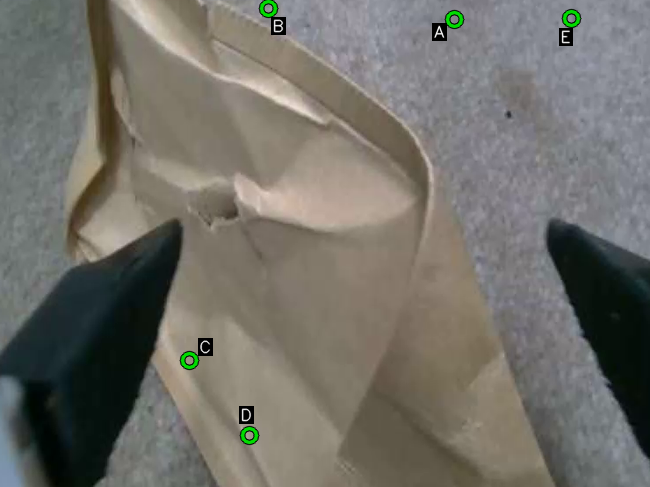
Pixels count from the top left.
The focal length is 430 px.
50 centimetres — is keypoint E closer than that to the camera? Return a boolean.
True
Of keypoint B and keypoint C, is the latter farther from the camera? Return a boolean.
False
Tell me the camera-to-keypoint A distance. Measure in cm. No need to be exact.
~21 centimetres
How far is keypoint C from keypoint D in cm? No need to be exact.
~3 centimetres
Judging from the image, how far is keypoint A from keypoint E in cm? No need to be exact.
~6 centimetres
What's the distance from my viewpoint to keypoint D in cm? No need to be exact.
~15 centimetres
